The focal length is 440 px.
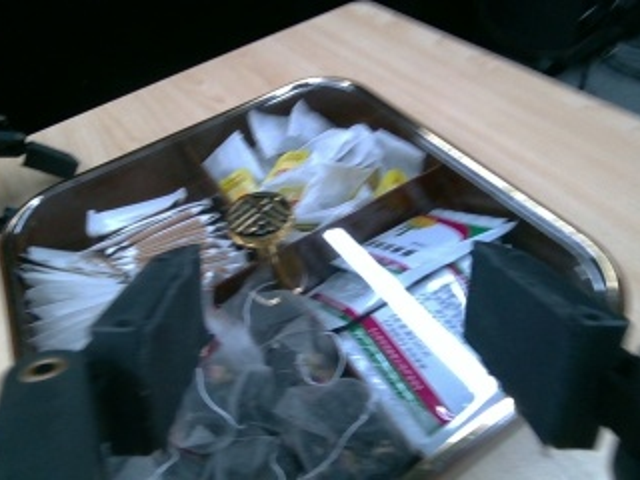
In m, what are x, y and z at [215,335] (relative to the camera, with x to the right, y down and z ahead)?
(-0.047, 0.042, 0.191)

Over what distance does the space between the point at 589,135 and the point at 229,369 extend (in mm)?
335

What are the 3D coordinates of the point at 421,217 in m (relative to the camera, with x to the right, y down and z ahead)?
(0.061, -0.014, 0.269)

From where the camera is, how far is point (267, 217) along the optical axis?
202 millimetres

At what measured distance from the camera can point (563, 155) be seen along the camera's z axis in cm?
34.1

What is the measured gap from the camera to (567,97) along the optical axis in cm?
38.8

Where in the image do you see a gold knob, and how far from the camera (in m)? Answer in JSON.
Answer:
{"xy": [259, 223], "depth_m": 0.200}

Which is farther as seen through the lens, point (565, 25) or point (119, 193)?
point (565, 25)

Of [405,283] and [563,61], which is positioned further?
[563,61]

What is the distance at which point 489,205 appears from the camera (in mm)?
246

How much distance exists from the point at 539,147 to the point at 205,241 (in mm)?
269

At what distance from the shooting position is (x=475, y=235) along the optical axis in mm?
231

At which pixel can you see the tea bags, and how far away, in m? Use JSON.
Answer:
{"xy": [297, 411], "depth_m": 0.173}

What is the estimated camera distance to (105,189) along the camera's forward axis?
0.283 m

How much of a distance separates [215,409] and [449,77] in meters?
0.377

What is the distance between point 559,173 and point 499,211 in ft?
0.404

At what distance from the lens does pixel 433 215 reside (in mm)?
270

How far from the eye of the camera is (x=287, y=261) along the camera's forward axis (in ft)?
0.766

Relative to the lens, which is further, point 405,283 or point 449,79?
point 449,79
